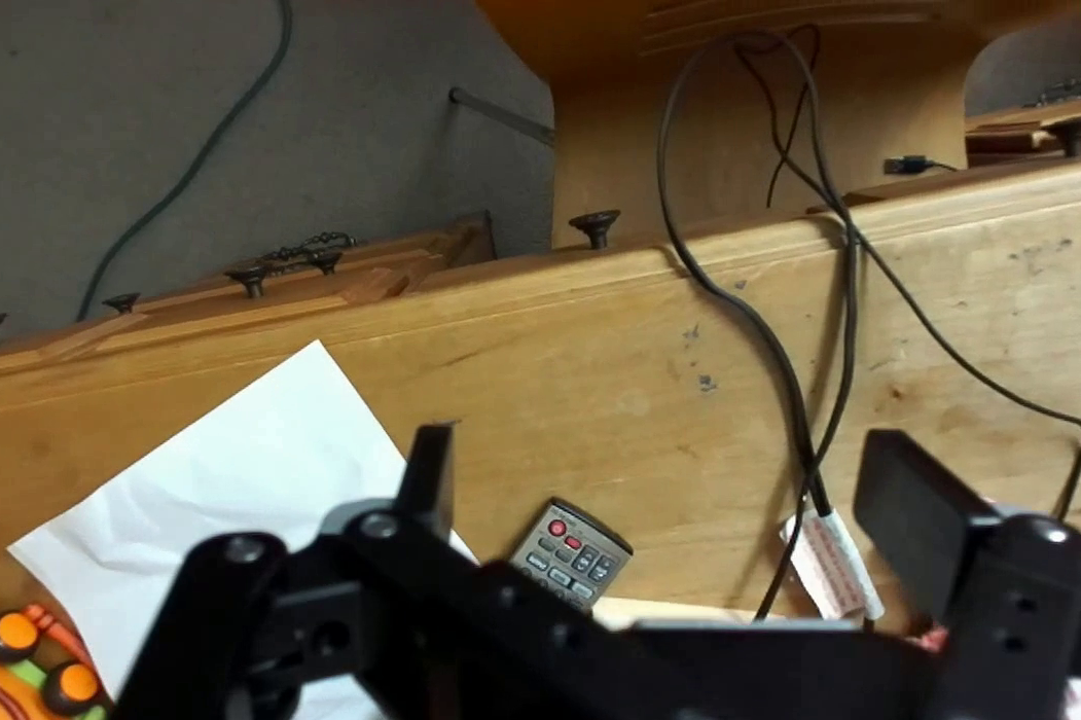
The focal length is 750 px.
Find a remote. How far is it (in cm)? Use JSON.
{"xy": [571, 553], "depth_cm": 38.3}
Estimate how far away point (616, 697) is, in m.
0.073
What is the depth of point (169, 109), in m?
1.058
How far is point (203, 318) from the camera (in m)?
0.429
